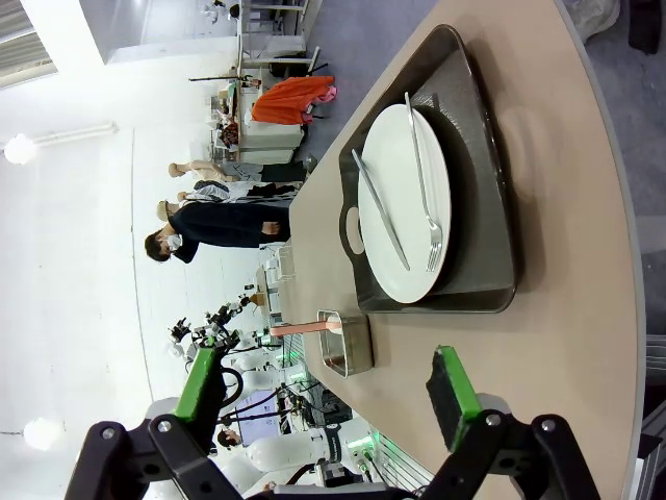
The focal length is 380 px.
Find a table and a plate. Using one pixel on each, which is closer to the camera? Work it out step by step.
Table: at (562, 260), depth: about 26.6 cm
Plate: at (407, 199), depth: about 47.8 cm
Depths: 26.6 < 47.8
Closer to the camera: table
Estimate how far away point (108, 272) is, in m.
3.98
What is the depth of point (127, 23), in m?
3.31
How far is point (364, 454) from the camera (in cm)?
106.9
